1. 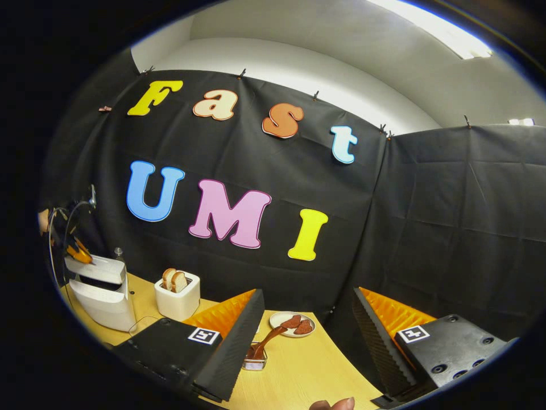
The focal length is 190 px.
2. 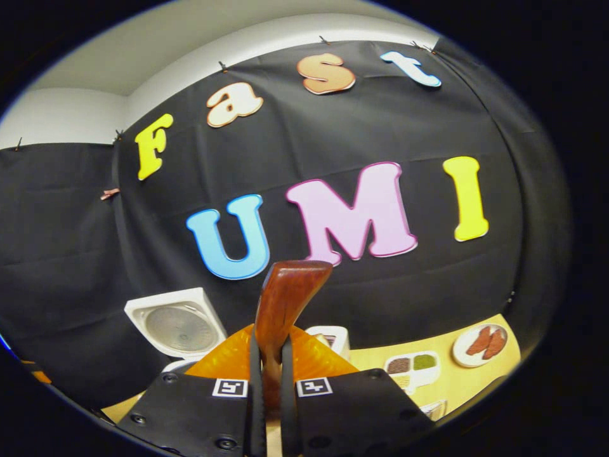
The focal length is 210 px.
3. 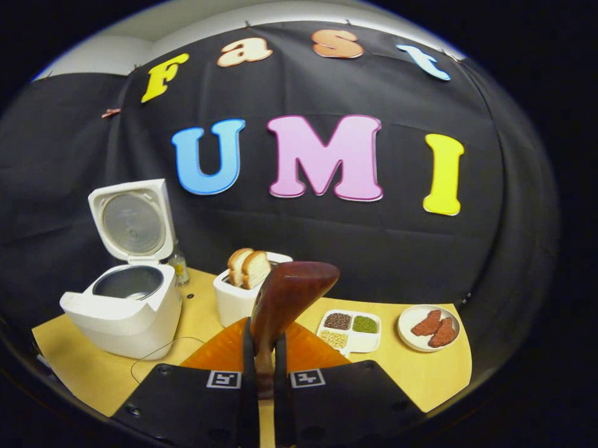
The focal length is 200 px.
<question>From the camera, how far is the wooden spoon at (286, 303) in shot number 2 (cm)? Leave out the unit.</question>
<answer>9.1</answer>
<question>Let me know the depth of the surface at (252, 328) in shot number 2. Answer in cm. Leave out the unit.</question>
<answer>11.4</answer>
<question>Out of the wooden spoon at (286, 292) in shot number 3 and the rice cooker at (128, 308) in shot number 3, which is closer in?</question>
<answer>wooden spoon</answer>
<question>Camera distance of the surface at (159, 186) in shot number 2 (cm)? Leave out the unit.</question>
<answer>70.9</answer>
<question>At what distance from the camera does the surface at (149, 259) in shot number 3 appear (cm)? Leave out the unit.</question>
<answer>42.4</answer>
